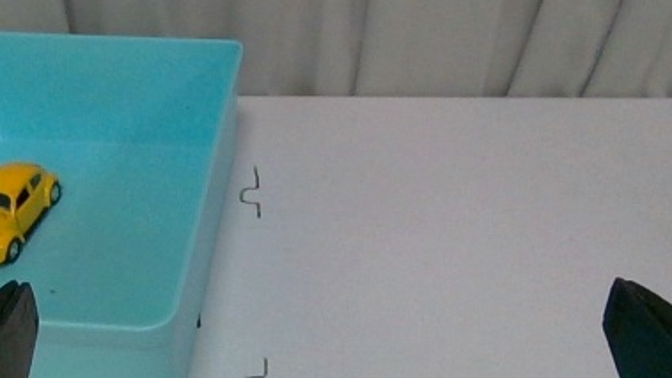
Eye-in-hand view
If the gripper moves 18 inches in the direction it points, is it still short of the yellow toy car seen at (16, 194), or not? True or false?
false
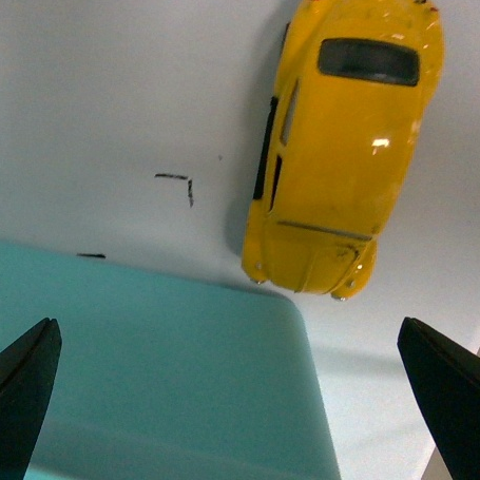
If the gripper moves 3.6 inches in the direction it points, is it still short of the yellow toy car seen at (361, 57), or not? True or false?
false
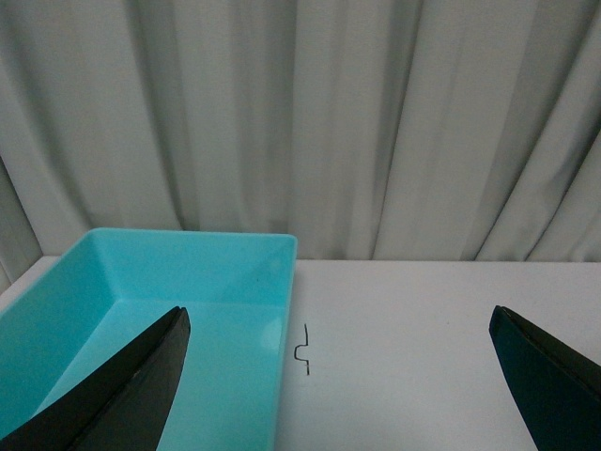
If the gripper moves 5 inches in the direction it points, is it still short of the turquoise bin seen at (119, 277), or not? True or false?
true
